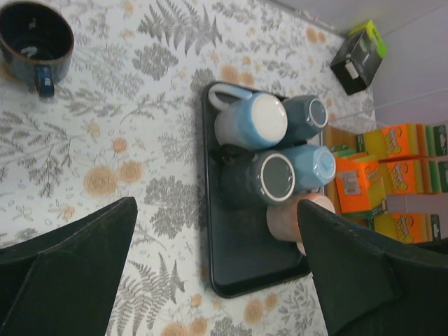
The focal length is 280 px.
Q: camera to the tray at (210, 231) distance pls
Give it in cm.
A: Approximately 40.6cm.
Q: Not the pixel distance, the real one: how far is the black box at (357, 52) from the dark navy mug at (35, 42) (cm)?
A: Roughly 65.7cm in a straight line.
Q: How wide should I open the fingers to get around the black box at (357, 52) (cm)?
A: I'd say 10.9cm.
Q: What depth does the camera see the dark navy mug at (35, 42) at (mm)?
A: Somewhere near 314mm.
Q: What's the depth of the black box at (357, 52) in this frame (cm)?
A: Depth: 65.3cm.
